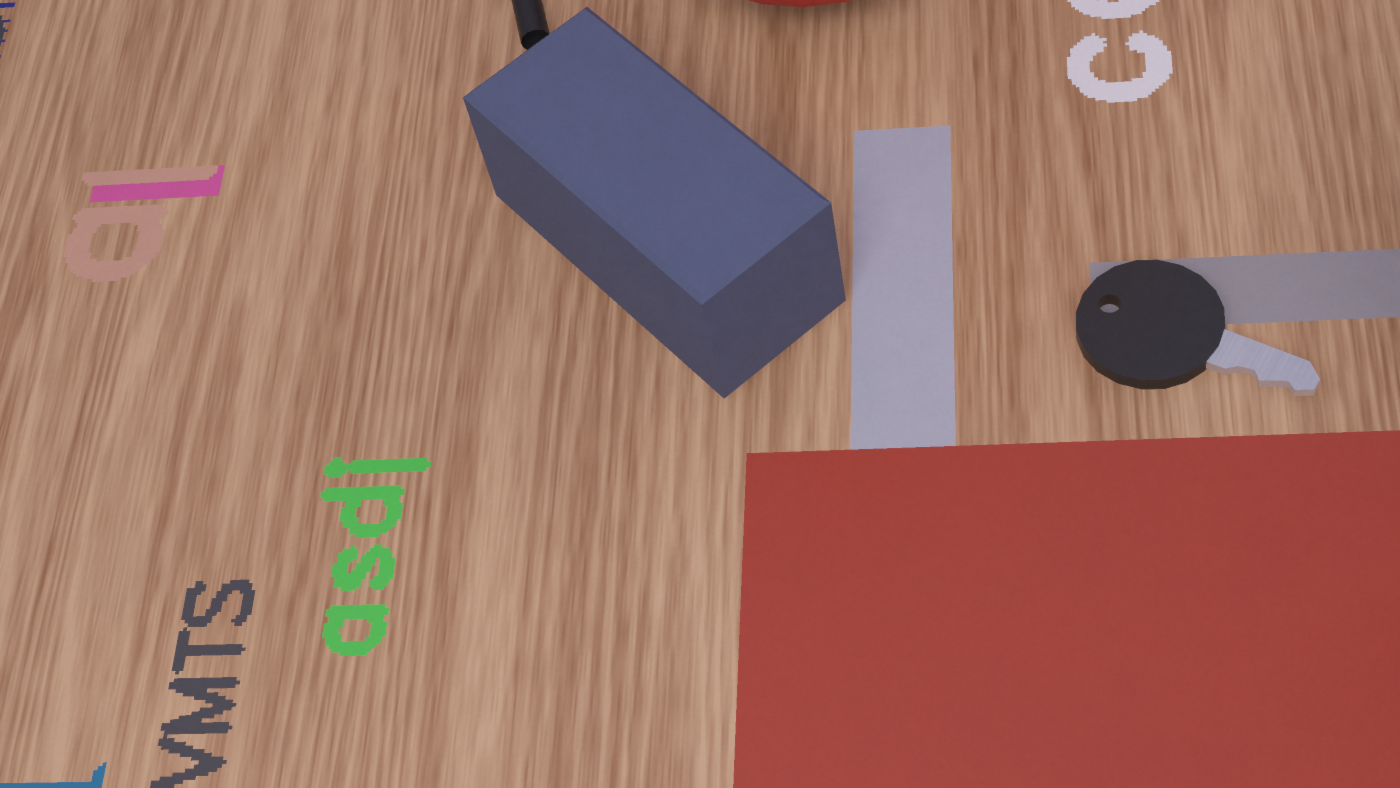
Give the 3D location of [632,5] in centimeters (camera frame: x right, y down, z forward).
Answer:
(-1.4, -8.0, 48.4)

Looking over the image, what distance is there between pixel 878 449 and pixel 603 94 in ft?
0.269

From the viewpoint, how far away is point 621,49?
1.427ft

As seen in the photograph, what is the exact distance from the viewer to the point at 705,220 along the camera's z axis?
410 millimetres

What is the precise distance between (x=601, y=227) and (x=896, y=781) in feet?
0.365

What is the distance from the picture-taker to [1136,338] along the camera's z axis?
1.373 ft

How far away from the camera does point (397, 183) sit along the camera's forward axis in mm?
466

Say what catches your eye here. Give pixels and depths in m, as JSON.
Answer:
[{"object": "block", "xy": [659, 200], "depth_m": 0.414}]

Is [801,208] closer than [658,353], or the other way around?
[801,208]

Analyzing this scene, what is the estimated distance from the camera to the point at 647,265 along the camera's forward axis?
412 millimetres

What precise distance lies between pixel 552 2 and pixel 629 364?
0.309ft

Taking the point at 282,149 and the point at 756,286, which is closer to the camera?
the point at 756,286

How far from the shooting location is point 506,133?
429mm

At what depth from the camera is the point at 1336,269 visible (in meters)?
0.424

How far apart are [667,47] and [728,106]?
0.069 feet

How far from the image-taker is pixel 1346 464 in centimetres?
40.2

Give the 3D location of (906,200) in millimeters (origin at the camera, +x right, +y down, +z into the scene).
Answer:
(39, -37, 446)

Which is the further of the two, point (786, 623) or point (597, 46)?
point (597, 46)
